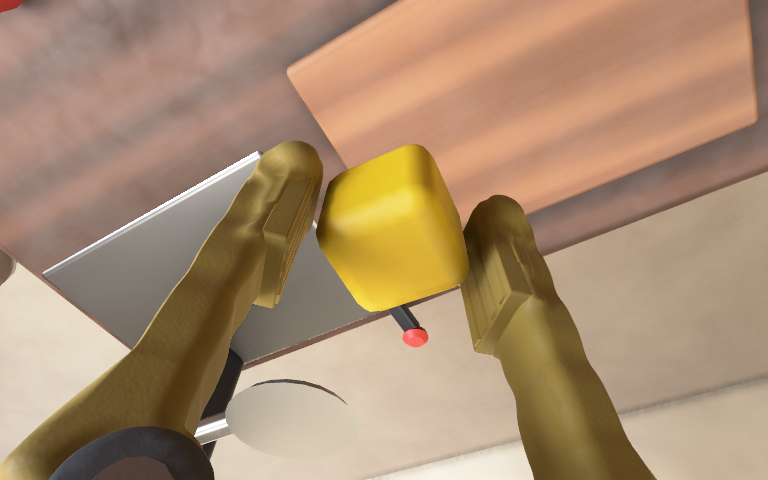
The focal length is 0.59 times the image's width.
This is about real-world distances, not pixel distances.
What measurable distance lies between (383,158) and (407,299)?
1.47 inches

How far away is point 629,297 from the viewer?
138.5 centimetres

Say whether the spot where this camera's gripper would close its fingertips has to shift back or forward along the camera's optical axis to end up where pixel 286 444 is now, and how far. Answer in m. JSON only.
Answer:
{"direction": "forward", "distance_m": 0.080}

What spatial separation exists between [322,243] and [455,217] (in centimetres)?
3.6

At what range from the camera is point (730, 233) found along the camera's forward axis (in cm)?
123.9

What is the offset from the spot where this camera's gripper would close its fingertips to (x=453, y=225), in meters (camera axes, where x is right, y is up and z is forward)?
(0.015, -0.004, -0.024)

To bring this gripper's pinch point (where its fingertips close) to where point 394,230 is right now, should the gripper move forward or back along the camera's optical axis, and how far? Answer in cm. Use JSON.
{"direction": "back", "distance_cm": 3.1}

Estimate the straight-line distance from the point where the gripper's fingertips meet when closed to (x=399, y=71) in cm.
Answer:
13.8

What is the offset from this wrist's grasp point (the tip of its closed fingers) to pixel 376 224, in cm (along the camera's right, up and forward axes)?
(-0.4, -0.4, -3.1)

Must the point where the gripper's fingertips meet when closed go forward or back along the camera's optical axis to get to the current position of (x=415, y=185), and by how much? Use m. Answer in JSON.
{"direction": "back", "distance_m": 0.032}

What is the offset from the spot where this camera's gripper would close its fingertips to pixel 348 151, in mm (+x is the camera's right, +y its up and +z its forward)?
(-23, 45, 138)

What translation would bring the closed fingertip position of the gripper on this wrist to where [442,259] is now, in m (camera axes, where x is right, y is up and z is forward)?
(0.012, -0.012, -0.026)

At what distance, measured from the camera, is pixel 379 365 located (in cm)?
161.0

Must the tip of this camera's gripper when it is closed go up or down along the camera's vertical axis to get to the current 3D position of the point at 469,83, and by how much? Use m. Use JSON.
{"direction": "up", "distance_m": 0.077}

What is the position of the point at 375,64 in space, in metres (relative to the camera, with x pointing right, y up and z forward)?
(-0.004, 0.093, 0.244)

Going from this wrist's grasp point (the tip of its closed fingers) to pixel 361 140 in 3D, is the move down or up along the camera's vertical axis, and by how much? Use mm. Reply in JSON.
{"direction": "up", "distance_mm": 51}

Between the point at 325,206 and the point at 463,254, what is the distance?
36 millimetres

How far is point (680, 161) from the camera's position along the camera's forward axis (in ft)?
0.921

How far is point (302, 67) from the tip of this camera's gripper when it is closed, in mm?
147

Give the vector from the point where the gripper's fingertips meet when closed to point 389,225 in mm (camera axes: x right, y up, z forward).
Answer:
(-1, -4, -31)
